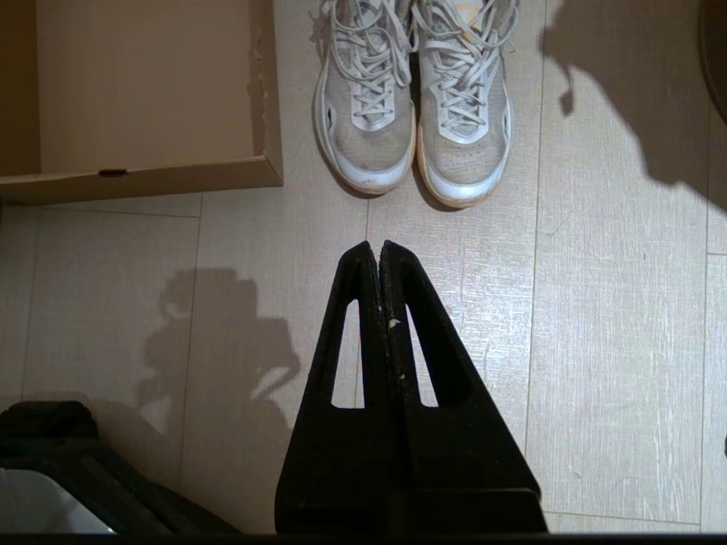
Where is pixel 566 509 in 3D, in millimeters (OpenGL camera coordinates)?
(239, -280, -586)

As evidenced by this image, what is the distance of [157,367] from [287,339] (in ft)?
0.53

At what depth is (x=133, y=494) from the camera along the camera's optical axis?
1.226ft

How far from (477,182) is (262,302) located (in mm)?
286

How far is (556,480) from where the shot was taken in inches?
23.11

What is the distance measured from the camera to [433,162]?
0.55 metres

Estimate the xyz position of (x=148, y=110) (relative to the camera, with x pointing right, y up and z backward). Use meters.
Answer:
(-0.270, 0.202, -0.595)

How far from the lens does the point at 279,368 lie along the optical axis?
0.58 metres

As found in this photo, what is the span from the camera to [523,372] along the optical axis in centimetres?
59.2

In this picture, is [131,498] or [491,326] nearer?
[131,498]

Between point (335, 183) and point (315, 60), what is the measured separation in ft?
0.52

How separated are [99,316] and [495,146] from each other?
1.679ft

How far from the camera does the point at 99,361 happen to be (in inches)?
22.85

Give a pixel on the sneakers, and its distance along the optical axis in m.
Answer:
(414,99), 0.571 m

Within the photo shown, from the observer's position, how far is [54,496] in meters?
0.33

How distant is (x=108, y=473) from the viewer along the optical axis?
0.37 m
